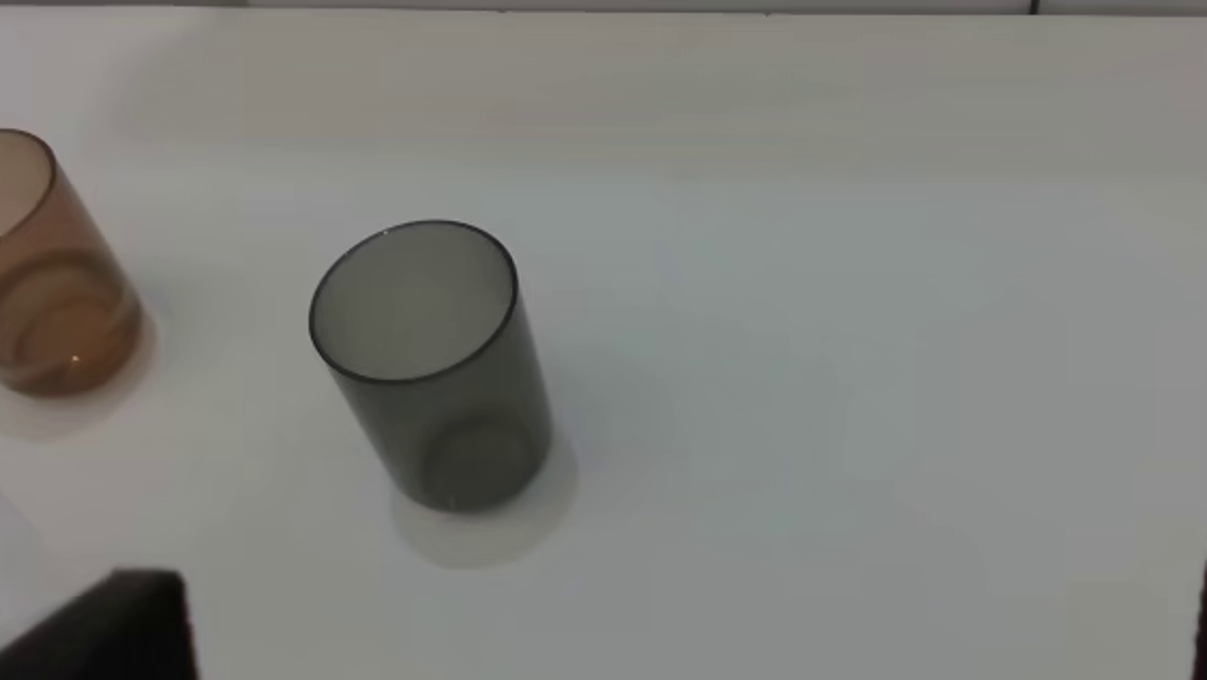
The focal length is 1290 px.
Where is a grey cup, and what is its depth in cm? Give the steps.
Location: (419, 314)
Opposite edges: (395, 228), (463, 510)
Apparent size = sqrt((463 - 395)^2 + (510 - 228)^2) = 290 px
True size: about 10.4 cm
Depth = focal length * true size / apparent size = 1290 * 10.4 / 290 = 46.3 cm
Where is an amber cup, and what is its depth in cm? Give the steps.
Location: (50, 299)
Opposite edges: (54, 157), (54, 395)
Apparent size = 395 - 157 = 238 px
True size: about 9.7 cm
Depth = focal length * true size / apparent size = 1290 * 9.7 / 238 = 52.6 cm
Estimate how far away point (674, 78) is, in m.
0.599
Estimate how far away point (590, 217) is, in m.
0.551
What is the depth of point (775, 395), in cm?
48.3
